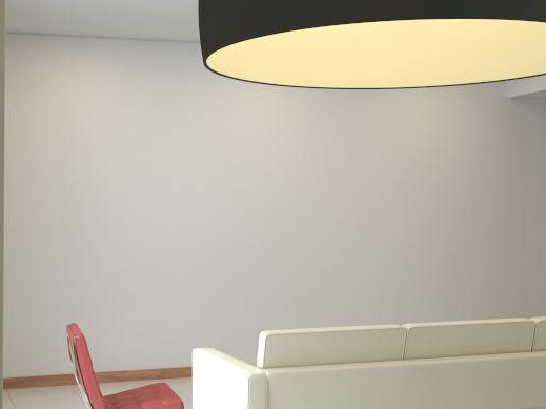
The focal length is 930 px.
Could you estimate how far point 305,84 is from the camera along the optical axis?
5.27 ft

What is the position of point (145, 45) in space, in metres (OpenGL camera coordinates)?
(-1.21, 1.51, -8.73)

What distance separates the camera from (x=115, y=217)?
860 centimetres

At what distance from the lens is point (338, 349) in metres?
4.75

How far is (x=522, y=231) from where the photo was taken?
10.2 metres

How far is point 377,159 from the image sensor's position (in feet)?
31.4

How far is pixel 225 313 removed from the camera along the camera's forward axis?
353 inches

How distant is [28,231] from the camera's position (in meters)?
8.32

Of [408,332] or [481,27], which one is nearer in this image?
[481,27]

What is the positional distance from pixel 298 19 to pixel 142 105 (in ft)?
25.4

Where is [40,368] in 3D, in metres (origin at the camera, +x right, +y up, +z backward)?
(-2.08, -1.47, -8.34)

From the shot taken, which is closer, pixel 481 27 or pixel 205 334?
pixel 481 27

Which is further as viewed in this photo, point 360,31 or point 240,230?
point 240,230

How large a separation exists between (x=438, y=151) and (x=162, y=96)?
3.01 meters

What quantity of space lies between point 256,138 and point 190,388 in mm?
2490

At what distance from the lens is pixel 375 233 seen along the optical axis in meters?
9.55

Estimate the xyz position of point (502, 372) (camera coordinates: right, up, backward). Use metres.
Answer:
(1.20, -0.88, -5.02)

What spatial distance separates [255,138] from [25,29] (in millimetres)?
2414

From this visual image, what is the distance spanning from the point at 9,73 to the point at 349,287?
3913 mm

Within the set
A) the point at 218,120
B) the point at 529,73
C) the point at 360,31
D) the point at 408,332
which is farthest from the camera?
the point at 218,120

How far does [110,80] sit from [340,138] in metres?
2.40

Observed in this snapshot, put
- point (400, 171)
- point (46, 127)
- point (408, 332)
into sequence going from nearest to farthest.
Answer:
point (408, 332), point (46, 127), point (400, 171)

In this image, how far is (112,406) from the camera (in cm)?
580
